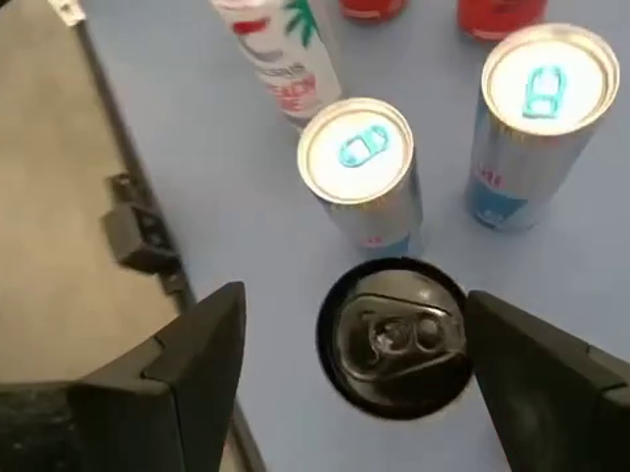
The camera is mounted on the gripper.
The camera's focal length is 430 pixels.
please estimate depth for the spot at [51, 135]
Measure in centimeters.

144.4 centimeters

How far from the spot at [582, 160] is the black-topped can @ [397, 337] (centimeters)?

23.4 centimeters

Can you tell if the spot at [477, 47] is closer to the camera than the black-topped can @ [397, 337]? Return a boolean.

False

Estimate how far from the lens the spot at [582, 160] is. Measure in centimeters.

28.9 centimeters

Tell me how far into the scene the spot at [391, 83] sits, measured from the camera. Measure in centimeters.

34.9 centimeters

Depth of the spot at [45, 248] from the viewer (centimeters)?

137.0 centimeters

